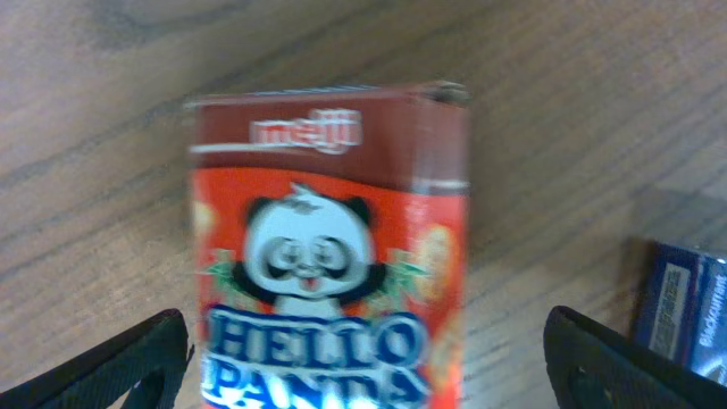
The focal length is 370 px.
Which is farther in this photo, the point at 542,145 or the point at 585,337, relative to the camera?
the point at 542,145

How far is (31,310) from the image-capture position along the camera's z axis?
0.137m

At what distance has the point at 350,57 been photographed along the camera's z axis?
124mm

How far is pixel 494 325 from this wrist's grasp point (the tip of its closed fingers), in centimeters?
5.8

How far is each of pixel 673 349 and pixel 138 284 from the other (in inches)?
6.94

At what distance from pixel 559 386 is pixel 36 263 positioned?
0.577 feet

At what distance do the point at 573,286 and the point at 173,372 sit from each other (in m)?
0.125

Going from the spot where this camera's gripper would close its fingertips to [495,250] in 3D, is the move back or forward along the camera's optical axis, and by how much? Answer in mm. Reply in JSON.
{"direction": "forward", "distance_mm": 31}

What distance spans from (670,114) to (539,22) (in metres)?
0.053

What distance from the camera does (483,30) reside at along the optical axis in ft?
0.397

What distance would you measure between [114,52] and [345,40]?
0.269 ft

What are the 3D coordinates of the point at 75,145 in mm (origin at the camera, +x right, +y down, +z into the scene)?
(-103, -21, 132)

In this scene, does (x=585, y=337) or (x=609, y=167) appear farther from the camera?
(x=609, y=167)

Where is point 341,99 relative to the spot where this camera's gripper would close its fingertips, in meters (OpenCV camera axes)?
(-0.004, -0.057, -0.017)

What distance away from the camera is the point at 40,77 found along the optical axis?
13.1cm

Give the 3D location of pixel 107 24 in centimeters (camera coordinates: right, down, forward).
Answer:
(-8.9, -6.3, 12.8)

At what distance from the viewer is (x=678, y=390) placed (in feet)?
0.189

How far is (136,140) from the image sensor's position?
130 millimetres

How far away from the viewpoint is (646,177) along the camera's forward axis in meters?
0.121

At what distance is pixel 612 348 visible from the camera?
71mm

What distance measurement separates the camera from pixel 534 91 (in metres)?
0.121

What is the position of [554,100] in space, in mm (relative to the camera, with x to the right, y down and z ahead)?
(64, -34, 121)

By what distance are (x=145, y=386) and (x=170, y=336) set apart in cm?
1.1

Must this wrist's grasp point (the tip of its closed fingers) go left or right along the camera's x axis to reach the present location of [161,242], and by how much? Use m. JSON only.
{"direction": "left", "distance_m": 0.071}
